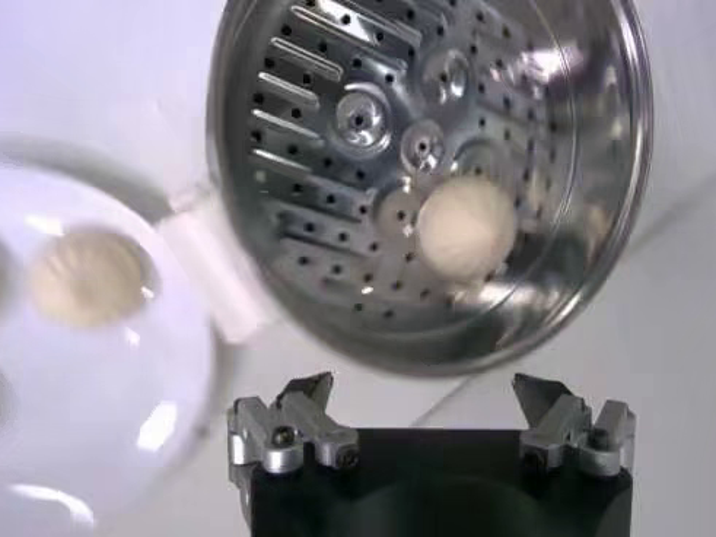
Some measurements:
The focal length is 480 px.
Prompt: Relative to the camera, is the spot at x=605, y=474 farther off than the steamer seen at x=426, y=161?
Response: Nope

